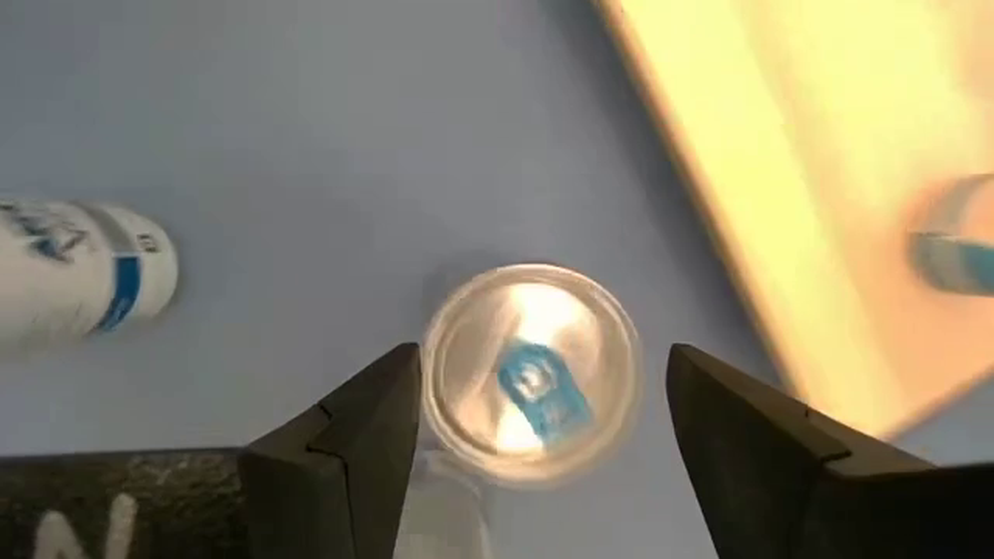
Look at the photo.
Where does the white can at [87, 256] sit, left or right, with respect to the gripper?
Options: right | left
left
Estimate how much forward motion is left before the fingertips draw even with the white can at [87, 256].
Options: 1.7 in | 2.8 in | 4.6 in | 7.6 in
2.8 in
